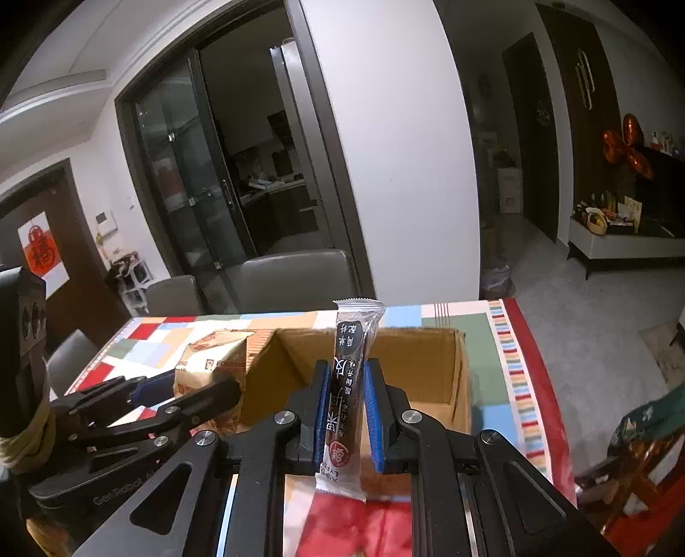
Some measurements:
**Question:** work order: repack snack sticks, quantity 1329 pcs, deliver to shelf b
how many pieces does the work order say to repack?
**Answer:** the work order says to repack 1329 pcs.

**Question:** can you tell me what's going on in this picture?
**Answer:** a gripper is holding a long, slim packet upright over a table with a colorful patchwork tablecloth and an open cardboard box, with chairs and a sliding glass door behind.

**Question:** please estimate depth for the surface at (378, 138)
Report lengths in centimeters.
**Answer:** Relative to the camera, the surface at (378, 138) sits at a depth of 102 centimeters.

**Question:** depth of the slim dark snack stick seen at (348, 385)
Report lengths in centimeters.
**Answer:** The image puts the slim dark snack stick seen at (348, 385) at a depth of 11 centimeters.

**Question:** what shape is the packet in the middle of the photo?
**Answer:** long and narrow

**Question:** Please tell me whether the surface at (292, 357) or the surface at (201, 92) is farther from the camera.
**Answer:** When the surface at (292, 357) and the surface at (201, 92) are compared by camera distance, the farther is the surface at (201, 92).

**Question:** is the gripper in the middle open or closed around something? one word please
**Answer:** closed

